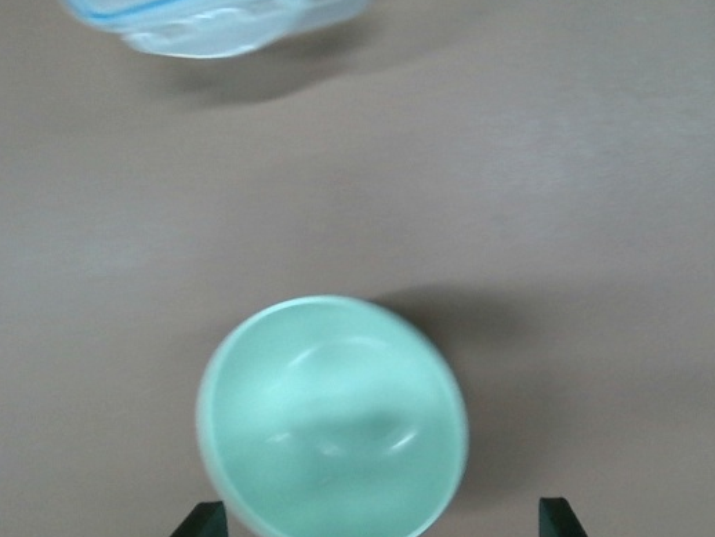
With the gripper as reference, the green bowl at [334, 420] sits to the left.
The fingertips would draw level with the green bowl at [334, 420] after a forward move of 5.6 in.
